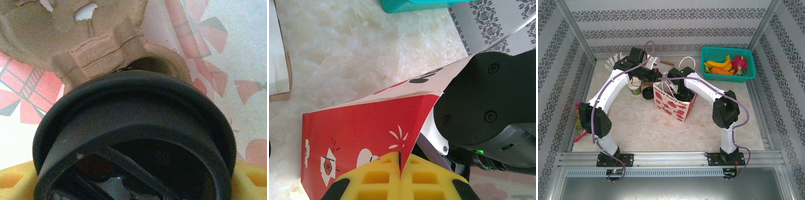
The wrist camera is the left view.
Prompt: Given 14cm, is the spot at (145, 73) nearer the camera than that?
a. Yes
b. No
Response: a. Yes

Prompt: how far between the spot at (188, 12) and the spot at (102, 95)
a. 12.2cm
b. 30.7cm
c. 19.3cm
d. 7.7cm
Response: a. 12.2cm

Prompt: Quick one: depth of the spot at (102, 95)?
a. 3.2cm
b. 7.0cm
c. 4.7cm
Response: b. 7.0cm

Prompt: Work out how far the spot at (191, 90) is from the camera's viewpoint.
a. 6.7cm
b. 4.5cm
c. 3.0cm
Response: a. 6.7cm

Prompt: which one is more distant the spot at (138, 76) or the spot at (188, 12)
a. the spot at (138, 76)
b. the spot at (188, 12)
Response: b. the spot at (188, 12)

